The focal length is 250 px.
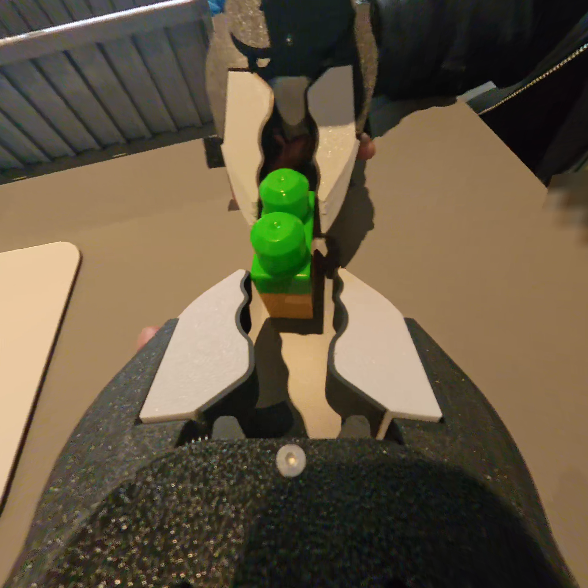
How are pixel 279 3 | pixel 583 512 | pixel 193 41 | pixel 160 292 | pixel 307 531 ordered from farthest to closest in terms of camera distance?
pixel 193 41, pixel 160 292, pixel 279 3, pixel 583 512, pixel 307 531

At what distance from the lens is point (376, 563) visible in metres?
0.04

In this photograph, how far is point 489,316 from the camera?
162mm

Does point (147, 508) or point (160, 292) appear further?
point (160, 292)

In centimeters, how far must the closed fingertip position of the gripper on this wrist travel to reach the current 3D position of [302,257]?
2.0

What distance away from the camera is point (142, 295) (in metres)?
0.20

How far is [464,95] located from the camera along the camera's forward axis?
0.28m

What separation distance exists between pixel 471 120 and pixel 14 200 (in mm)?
504

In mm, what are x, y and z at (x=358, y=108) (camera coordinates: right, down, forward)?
(37, -106, 140)

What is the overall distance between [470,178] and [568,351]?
156 mm

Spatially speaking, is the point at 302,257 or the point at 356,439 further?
the point at 302,257

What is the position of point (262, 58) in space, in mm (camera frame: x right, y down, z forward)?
(-19, -137, 144)

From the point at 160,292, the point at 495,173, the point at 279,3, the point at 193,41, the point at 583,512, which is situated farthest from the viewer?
the point at 193,41

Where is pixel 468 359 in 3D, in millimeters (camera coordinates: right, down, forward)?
(107, 40, 151)

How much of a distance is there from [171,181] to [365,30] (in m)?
0.21

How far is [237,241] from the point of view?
0.21m

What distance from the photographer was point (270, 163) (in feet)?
0.61

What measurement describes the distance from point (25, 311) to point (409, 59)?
1.359 feet

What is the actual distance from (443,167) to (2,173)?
0.51 metres

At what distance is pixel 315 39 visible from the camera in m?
0.14

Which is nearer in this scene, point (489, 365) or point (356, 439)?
point (356, 439)

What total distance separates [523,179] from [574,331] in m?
0.14

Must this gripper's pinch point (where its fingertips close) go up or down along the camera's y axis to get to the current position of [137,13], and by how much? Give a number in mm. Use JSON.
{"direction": "up", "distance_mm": 228}

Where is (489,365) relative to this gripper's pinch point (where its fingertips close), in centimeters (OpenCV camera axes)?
(11.8, 5.4, 0.6)

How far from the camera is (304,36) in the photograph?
0.14 meters

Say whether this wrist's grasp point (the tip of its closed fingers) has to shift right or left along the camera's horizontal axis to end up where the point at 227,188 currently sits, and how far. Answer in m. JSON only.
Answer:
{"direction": "left", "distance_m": 0.067}

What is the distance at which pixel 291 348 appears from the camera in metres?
0.17
